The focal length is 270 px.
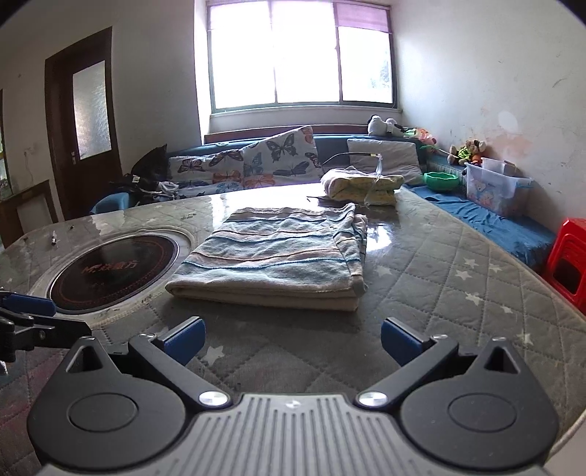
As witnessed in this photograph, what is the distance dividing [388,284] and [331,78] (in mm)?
3018

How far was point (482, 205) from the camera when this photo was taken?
4.631ft

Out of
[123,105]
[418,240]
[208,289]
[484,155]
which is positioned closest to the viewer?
[208,289]

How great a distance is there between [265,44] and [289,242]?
2995mm

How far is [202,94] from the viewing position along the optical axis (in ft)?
6.821

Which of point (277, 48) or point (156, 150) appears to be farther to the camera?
point (277, 48)

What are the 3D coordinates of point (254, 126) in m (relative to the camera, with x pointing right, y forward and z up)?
(-0.395, 2.562, 1.300)

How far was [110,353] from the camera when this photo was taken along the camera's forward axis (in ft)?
0.226

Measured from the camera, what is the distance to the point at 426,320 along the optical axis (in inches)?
8.87

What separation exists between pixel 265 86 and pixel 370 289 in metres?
2.927

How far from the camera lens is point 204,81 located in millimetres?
2177

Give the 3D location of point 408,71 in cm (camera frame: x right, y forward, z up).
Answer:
(125.4, 227.0, 197.1)

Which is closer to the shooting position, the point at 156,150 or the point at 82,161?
the point at 156,150

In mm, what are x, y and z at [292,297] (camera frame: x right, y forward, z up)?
(0, 247, -41)

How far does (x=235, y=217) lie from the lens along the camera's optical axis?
417mm

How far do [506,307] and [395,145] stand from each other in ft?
6.795

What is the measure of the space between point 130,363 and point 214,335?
0.161 metres

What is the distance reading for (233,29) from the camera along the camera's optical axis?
215.4 cm

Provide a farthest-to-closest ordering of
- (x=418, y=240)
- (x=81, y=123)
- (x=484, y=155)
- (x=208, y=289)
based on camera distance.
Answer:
(x=81, y=123), (x=484, y=155), (x=418, y=240), (x=208, y=289)

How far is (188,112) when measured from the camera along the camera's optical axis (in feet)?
6.217

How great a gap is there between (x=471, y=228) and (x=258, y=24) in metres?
3.077

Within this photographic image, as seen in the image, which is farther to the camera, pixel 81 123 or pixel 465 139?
pixel 81 123

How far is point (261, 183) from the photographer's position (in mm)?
1879
